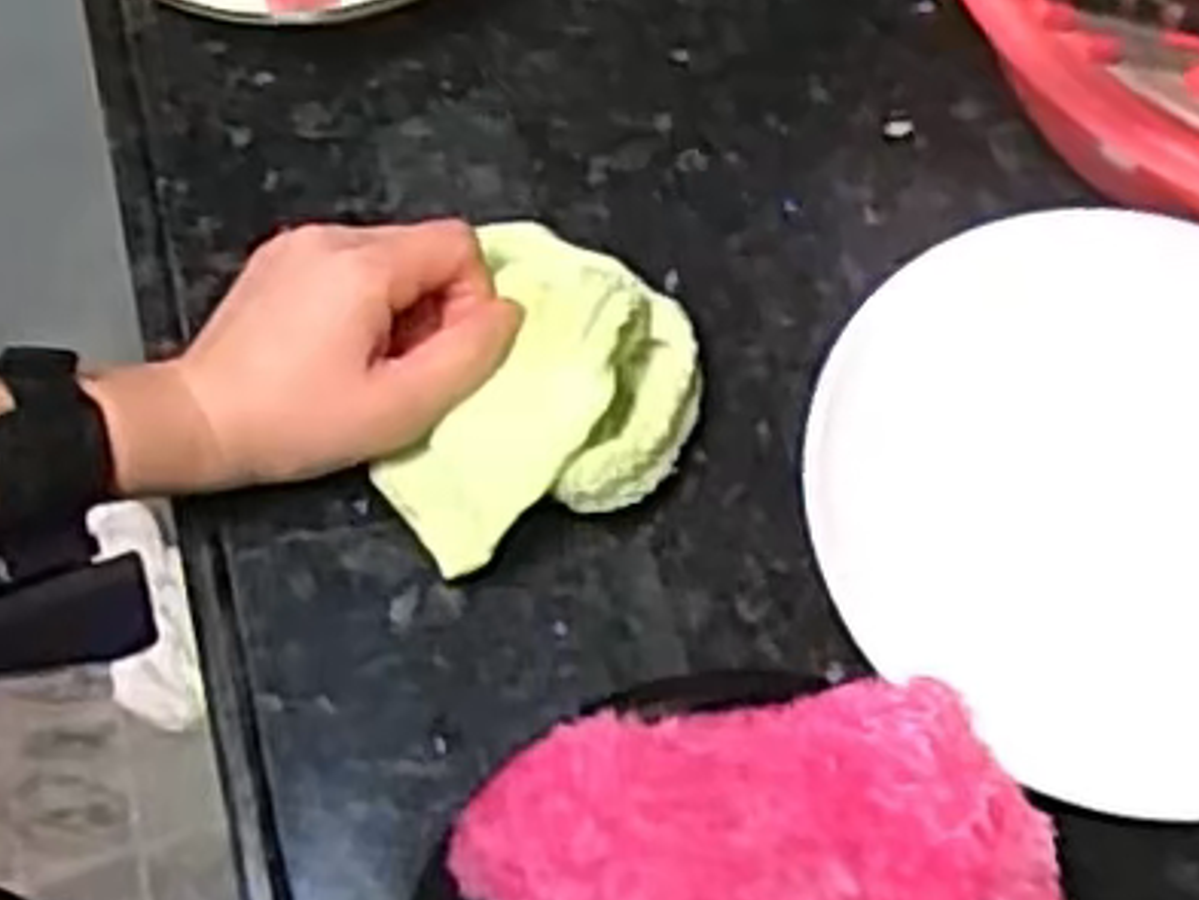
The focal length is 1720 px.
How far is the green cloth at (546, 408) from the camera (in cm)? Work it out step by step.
Edges: (602, 252), (454, 580)
Actual size ≈ 11.4 cm
Apparent size = √((602 - 454)² + (580 - 252)²) = 360 px
Depth = focal length × actual size / apparent size = 1720 × 11.4 / 360 = 54.5 cm
